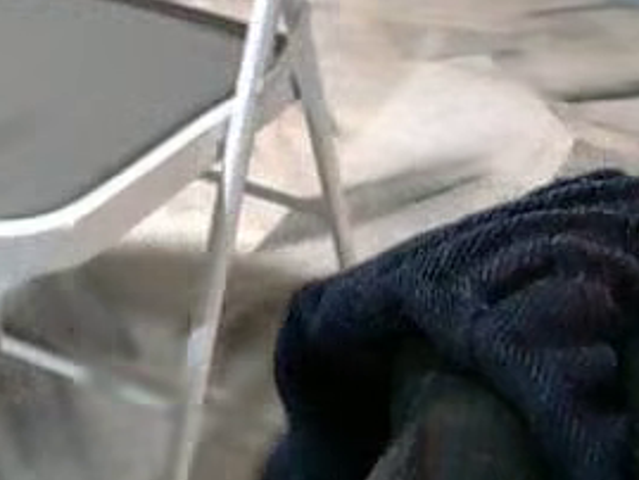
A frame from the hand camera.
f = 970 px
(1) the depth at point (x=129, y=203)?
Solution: I'd estimate 29.8 in.
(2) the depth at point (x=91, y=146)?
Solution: I'd estimate 31.0 in.
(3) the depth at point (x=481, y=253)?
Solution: I'd estimate 3.5 in.
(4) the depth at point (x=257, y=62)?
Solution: I'd estimate 32.9 in.
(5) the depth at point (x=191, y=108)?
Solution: I'd estimate 32.5 in.
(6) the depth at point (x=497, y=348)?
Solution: I'd estimate 2.9 in.
